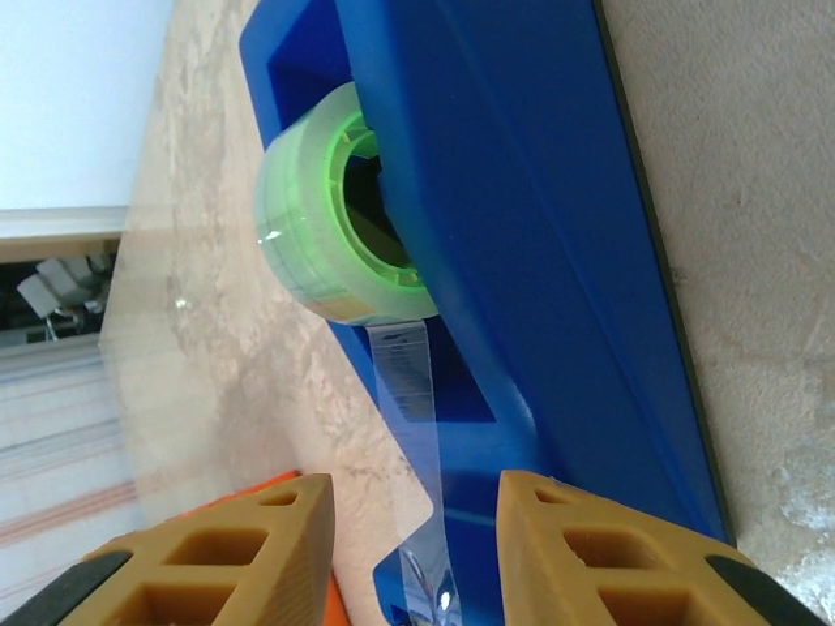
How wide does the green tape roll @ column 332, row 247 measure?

0.02 meters

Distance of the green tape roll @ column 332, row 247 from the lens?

0.09 meters

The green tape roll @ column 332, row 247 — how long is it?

0.04 meters

